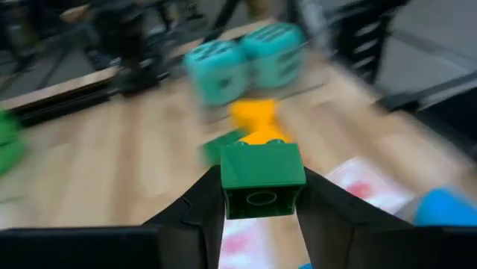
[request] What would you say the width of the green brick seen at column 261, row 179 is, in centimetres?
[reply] 3.1
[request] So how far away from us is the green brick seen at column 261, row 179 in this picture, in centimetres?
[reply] 8.7
